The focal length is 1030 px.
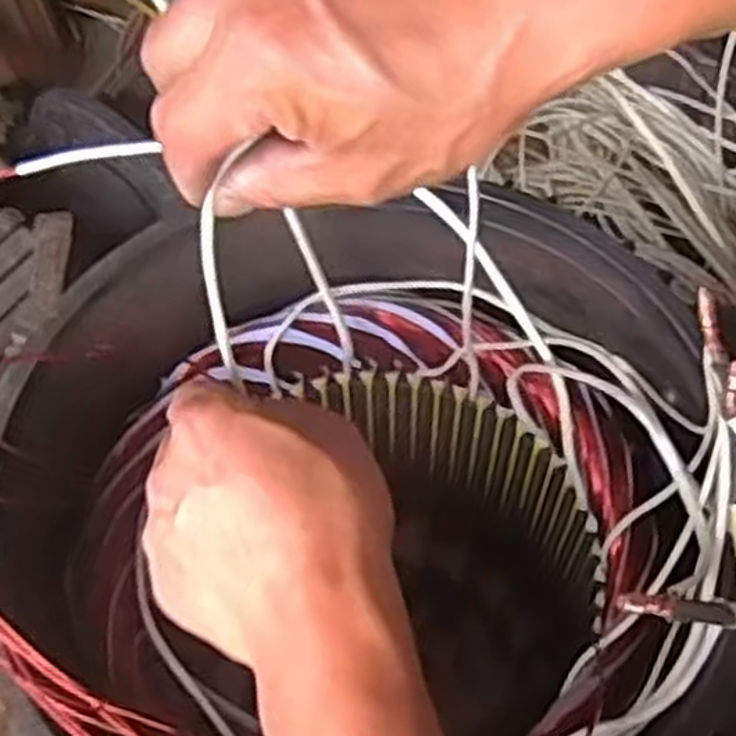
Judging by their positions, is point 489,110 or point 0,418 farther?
point 0,418

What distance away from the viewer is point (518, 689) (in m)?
0.77

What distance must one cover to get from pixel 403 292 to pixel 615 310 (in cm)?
11.9

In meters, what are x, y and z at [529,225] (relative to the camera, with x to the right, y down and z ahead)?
(0.084, -0.074, 0.534)

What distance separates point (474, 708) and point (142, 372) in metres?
0.39

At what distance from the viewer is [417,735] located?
289 millimetres

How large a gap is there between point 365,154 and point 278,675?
0.16 m

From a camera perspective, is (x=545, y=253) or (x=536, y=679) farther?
(x=536, y=679)

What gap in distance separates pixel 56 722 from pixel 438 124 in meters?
0.27

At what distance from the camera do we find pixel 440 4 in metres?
0.28

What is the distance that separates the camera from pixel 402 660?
0.984 ft

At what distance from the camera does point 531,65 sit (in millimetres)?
280

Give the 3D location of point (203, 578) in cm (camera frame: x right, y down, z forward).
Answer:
(-5.6, 7.2, 35.5)

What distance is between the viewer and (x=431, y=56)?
275 mm

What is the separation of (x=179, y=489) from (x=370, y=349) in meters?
0.27

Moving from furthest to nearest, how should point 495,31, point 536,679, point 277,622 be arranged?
point 536,679 > point 277,622 > point 495,31

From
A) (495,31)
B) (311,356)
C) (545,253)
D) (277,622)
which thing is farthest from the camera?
(311,356)

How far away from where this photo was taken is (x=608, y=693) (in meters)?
0.46

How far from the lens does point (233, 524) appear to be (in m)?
0.35

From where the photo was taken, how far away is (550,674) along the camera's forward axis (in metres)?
0.76

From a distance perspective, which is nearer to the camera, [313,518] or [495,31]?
[495,31]

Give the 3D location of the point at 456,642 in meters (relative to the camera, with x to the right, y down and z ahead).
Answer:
(0.070, 0.217, 0.808)

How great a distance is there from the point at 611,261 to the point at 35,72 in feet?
3.05
